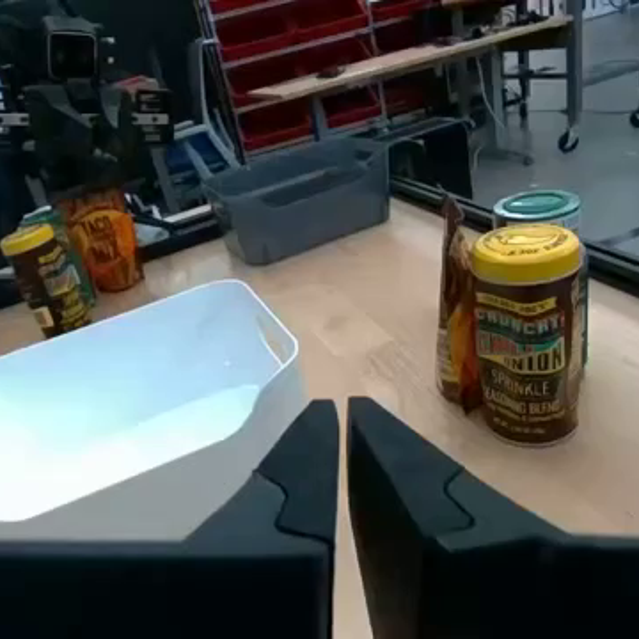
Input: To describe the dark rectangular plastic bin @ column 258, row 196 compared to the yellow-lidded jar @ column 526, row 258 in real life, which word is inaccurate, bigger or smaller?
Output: Smaller.
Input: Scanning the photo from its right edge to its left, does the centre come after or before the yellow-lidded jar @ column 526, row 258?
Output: After.
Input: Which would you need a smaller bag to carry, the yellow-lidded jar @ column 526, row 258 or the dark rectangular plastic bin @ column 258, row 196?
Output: The yellow-lidded jar.
